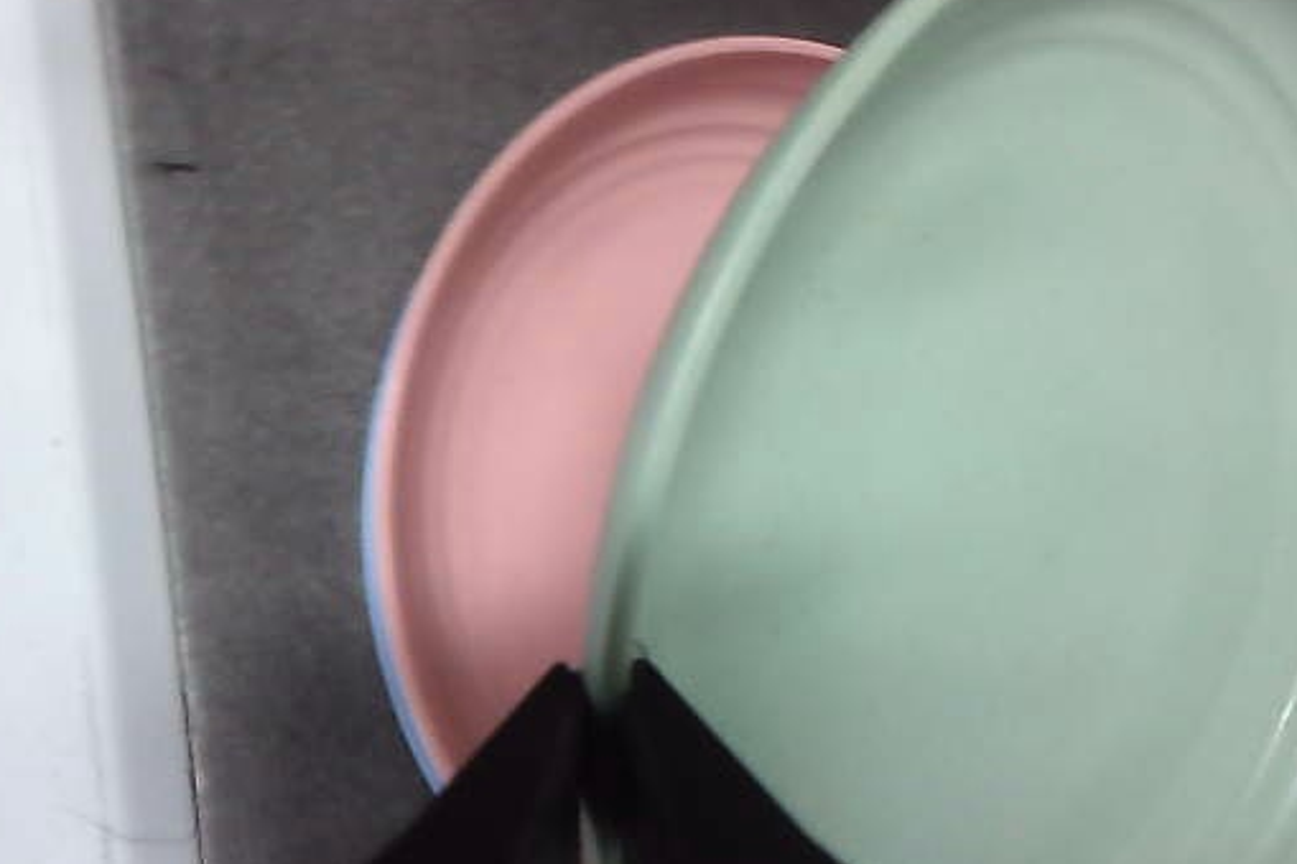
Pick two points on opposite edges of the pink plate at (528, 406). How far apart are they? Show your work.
True size ≈ 15.0 cm
Edges: (398, 705), (679, 47)
Size in the image = √((679 − 398)² + (705 − 47)²) = 715 px
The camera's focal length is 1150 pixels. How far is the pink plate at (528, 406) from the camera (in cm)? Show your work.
Distance = focal length × true size ÷ size in the image = 1150 × 15.0 ÷ 715 = 24.1 cm
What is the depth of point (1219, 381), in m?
0.193
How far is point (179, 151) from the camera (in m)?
0.235
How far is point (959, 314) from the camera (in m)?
0.157
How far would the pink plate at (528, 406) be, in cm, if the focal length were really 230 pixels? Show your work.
Distance = focal length × true size ÷ size in the image = 230 × 15.0 ÷ 715 = 4.8 cm
